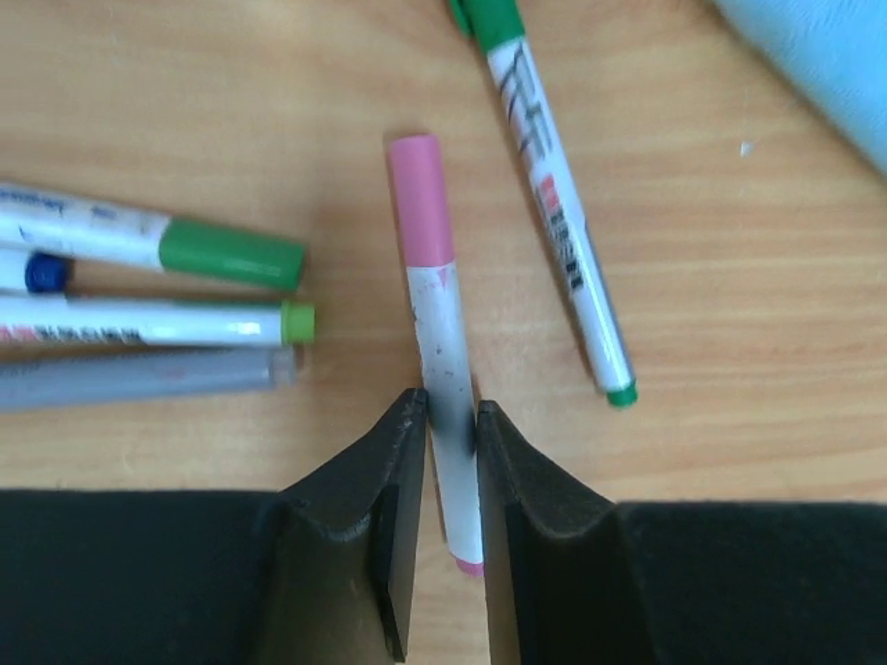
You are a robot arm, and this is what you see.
> distance camera the green marker at 561,234
a: 0.137 m b: 0.052 m c: 0.084 m d: 0.032 m
a: 0.137 m
> Not the length, the width: how wide is the green cap at 229,255? [metres]
0.012 m
> Give the depth of the white marker at 153,323 relative to the camera.
a: 0.058 m b: 0.123 m
b: 0.123 m
> How wide is the pink-capped marker at 441,347, so I know how far to open the claw? [metres]
0.012 m
